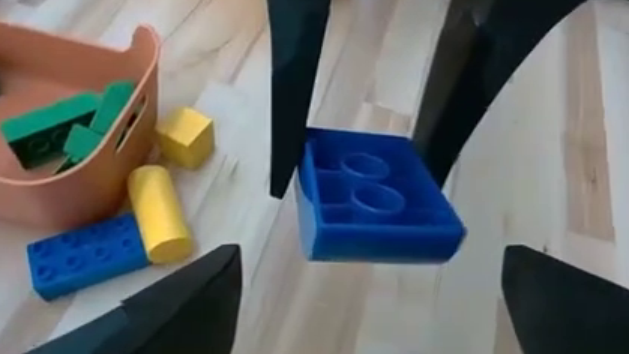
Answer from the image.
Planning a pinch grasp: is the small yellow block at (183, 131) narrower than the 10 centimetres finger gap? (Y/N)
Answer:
Y
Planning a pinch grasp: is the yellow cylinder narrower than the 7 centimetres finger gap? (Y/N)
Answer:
Y
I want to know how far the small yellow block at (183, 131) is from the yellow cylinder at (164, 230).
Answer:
7.8 centimetres
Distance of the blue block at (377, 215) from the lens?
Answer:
10.9 centimetres
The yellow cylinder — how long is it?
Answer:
6.8 centimetres
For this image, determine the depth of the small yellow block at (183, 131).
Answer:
34.4 centimetres
